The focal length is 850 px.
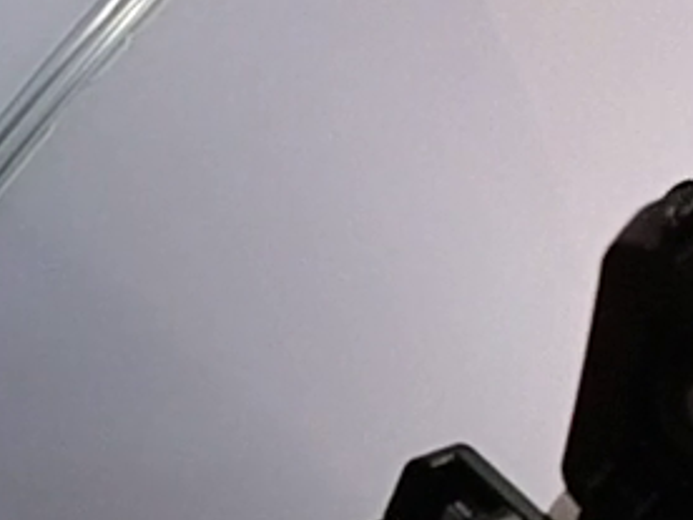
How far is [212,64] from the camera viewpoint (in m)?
0.759

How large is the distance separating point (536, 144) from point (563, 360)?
183 millimetres

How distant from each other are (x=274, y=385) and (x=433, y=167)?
22.5cm

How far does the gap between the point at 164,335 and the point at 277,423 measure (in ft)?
0.400

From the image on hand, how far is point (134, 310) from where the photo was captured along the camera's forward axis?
70.0 cm

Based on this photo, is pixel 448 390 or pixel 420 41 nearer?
pixel 448 390

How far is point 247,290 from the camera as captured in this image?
69.6 cm

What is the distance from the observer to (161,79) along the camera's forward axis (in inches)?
29.95

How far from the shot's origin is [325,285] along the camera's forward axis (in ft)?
2.269

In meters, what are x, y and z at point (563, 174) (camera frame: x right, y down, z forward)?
(0.183, -0.073, 0.699)

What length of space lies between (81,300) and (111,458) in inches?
5.58

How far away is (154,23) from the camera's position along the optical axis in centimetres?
77.8

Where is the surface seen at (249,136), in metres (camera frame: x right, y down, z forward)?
(-0.083, -0.108, 0.734)

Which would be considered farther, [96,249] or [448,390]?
[96,249]

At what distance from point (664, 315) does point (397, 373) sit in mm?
584

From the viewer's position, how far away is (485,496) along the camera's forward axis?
154 mm

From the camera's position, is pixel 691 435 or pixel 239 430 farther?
pixel 239 430

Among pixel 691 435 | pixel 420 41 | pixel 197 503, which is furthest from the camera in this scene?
pixel 420 41

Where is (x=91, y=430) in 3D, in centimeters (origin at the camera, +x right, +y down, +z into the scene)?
(-21.3, 14.3, 67.5)

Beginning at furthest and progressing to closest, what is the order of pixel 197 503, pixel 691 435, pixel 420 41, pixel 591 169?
pixel 420 41 → pixel 591 169 → pixel 197 503 → pixel 691 435

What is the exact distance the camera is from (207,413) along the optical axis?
2.203 feet

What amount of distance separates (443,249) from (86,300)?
0.307 meters

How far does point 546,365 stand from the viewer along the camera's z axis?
658 mm
